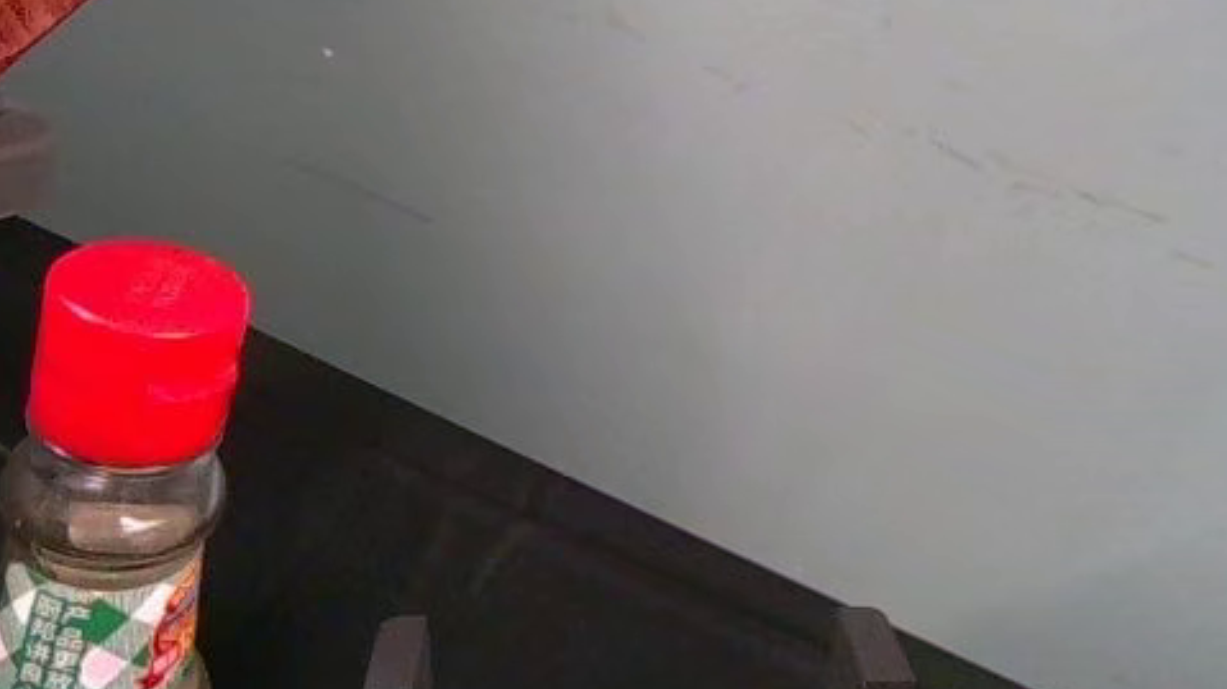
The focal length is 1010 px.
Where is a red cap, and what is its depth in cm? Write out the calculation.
Pixel: (139, 341)
Edge pixels: (123, 464), (155, 241)
Size in the image = √((155 − 123)² + (464 − 241)²) = 225 px
True size ≈ 3.7 cm
Distance from the camera = focal length × true size ÷ size in the image = 1010 × 3.7 ÷ 225 = 16.6 cm
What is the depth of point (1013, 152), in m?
0.616
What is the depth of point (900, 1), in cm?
60.3
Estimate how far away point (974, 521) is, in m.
0.719
